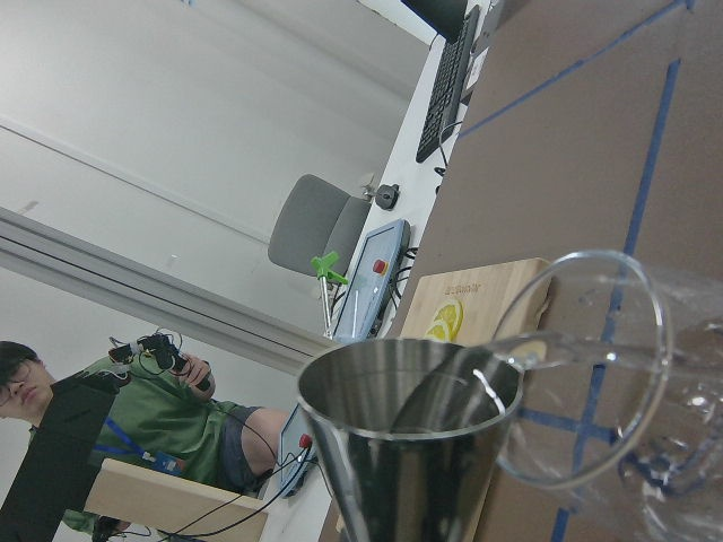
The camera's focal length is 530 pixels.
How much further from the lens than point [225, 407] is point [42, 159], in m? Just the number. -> 0.65
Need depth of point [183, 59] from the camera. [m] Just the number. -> 2.61
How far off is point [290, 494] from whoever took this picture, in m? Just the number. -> 1.14
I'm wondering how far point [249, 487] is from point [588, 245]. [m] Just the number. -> 1.33
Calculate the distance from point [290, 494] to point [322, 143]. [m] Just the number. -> 2.05
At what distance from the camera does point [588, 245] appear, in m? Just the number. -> 0.45
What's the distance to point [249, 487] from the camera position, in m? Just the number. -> 1.50
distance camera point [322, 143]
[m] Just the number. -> 2.82
